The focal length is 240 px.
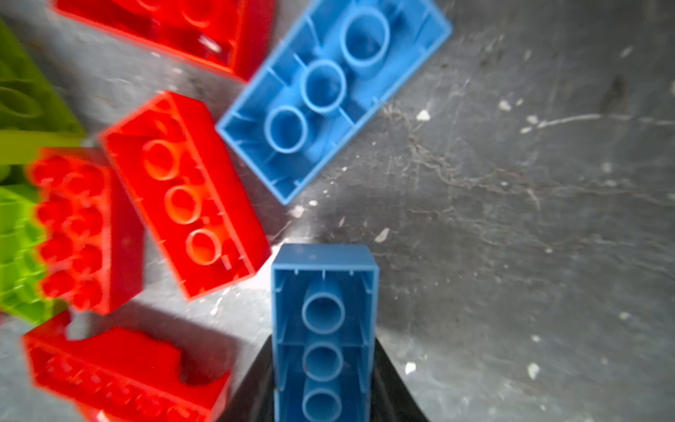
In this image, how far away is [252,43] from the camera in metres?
0.077

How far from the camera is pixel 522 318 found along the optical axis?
97mm

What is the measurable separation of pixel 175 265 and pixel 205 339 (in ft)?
0.187

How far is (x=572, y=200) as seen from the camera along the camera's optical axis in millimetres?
85

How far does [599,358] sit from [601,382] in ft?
0.035

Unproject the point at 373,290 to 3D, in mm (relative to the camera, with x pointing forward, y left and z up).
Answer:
(70, -15, -22)

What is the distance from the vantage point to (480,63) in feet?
0.263

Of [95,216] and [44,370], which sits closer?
[95,216]

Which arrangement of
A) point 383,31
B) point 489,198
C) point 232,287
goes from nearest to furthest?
point 383,31
point 489,198
point 232,287

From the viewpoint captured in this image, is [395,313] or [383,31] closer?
[383,31]

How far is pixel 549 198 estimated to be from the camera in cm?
8.6

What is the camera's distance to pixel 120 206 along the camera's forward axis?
0.100 m

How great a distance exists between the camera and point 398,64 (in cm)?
8.0

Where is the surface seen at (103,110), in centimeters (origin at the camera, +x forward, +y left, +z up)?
(10.6, 9.9, 4.2)

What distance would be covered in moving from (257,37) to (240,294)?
101 mm

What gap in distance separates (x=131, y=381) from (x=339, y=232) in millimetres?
111

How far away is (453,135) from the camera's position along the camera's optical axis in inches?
3.39

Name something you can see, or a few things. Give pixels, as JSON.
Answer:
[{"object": "blue brick", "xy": [324, 285]}]
